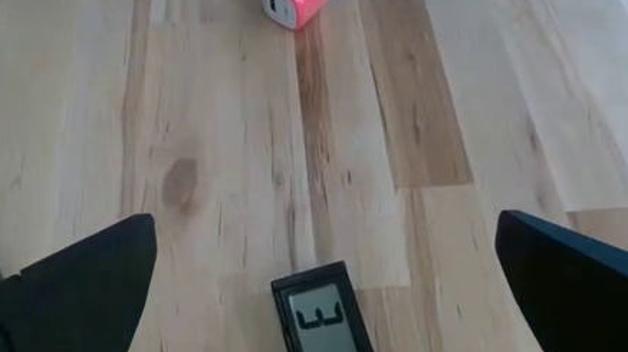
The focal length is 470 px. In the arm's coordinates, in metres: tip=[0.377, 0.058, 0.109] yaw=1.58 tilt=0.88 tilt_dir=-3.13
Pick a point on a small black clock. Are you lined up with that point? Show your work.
Small black clock: pixel (329, 348)
Where the gripper would land if it went straight down: (320, 313)
Gap right in the image ~ 0.003 m
Gap up in the image ~ -0.014 m
Image right, in the arm's axes = (cos(yaw), sin(yaw)) = (cos(1.58), sin(1.58)) = (-0.009, 1.000)
Image up, in the arm's axes = (-sin(yaw), cos(yaw)) = (-1.000, -0.009)
Move = gap right * image right + gap up * image up = 0.003 * (-0.009, 1.000) + (-0.014) * (-1.000, -0.009) = (0.014, 0.003) m
Goal = tip + move = (0.377, 0.058) + (0.014, 0.003) = (0.391, 0.061) m
Distance to move = sqrt(0.014**2 + 0.003**2) = 0.014 m
Lined up (within 0.02 m)? 0.014 < 0.02, so yes
